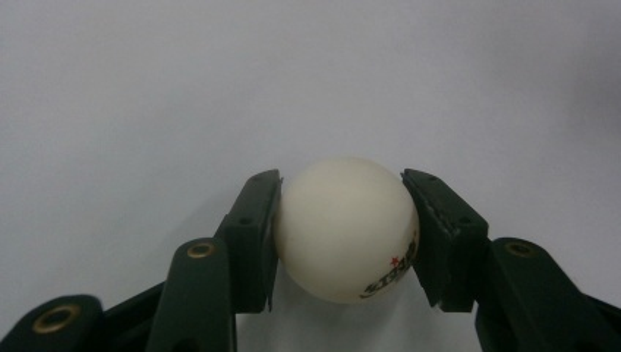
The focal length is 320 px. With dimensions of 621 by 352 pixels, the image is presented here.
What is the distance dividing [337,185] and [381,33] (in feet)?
0.484

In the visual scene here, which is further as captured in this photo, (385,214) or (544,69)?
(544,69)

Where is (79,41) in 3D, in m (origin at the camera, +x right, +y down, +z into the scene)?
(-0.113, -0.066, 0.154)

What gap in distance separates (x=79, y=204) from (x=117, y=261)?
0.028 m

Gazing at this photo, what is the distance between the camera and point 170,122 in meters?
0.136

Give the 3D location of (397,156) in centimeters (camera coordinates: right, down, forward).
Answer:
(3.8, -0.9, 14.0)

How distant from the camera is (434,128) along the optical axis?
15.1cm

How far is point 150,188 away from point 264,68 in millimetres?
80

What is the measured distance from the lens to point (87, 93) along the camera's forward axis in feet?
0.457

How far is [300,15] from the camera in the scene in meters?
0.183

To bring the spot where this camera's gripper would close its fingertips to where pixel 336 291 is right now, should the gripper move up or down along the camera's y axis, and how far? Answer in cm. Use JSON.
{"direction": "down", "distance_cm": 1.7}

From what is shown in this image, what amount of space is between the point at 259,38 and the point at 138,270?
4.98 inches

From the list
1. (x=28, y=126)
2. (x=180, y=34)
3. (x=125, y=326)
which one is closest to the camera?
(x=125, y=326)

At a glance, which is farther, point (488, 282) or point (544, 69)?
point (544, 69)

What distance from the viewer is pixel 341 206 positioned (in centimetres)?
6.5

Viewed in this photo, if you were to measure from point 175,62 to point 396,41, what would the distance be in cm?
12.0

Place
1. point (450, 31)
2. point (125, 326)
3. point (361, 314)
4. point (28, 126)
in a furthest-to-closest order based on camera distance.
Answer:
1. point (450, 31)
2. point (28, 126)
3. point (361, 314)
4. point (125, 326)

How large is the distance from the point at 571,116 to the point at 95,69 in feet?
0.782

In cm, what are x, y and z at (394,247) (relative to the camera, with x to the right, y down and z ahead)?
(1.7, 1.4, 6.5)

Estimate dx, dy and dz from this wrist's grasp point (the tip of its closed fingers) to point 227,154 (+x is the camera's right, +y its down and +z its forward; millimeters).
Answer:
(-44, -16, 18)

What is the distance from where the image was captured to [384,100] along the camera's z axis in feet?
0.513

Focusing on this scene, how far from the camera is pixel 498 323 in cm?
6.3

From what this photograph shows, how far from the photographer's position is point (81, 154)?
124 millimetres

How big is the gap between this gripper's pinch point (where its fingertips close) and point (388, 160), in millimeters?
38

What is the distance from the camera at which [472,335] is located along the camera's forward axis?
0.106 meters

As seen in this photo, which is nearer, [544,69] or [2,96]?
[2,96]

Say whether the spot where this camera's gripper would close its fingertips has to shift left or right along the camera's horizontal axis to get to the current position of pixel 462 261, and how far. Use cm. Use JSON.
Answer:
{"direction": "right", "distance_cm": 2.2}
